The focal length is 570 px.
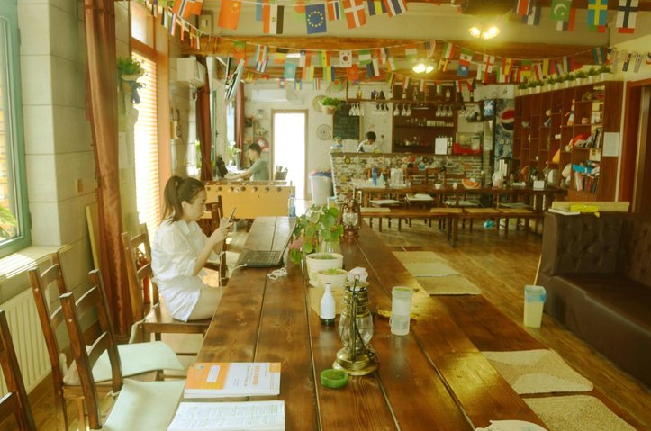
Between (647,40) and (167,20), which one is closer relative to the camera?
(167,20)

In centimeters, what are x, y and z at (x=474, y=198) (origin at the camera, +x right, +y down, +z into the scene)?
(280, -32, 1077)

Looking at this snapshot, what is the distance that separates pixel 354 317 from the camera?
1.83m

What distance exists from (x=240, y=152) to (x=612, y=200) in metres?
8.24

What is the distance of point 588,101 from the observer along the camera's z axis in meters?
9.06

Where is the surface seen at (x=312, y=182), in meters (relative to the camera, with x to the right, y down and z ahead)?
(-0.28, -0.74, 12.72)

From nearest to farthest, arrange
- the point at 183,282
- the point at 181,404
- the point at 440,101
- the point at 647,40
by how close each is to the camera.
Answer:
the point at 181,404
the point at 183,282
the point at 647,40
the point at 440,101

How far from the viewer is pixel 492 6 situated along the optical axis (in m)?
4.99

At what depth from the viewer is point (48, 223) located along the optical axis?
365cm

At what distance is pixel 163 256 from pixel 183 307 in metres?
0.32

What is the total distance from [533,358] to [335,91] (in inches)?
497

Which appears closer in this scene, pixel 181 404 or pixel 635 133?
pixel 181 404

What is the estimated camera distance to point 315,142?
49.7ft

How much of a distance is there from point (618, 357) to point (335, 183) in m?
8.53

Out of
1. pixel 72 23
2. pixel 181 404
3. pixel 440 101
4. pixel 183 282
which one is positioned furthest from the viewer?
pixel 440 101

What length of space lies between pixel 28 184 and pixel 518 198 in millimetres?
8413

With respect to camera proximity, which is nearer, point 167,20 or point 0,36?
point 0,36

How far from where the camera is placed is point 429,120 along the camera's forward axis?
14.7 meters

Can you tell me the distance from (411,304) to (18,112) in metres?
2.71

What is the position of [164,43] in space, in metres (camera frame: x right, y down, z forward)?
(-1.92, -2.05, 6.76)

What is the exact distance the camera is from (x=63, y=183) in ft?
12.2

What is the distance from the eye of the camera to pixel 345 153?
11694 millimetres

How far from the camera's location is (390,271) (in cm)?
333
